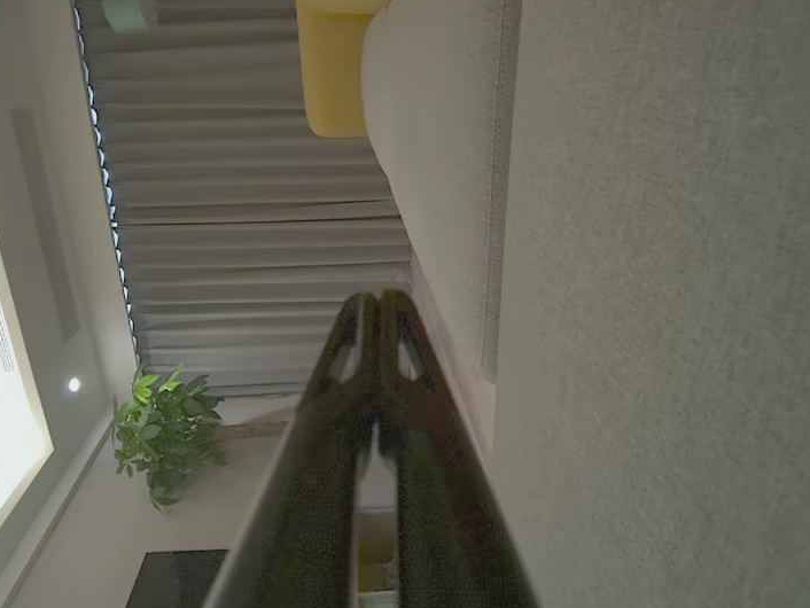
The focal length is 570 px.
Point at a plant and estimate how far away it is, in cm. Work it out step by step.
Position in the image: (165, 421)
Edges: (117, 472), (212, 395)
Size in the image = √((212 − 117)² + (472 − 395)²) = 122 px
True size ≈ 71.3 cm
Distance = focal length × true size / size in the image = 570 × 71.3 / 122 = 333.1 cm
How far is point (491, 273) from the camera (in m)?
0.626
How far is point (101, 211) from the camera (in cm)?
372.8
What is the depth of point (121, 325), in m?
4.022
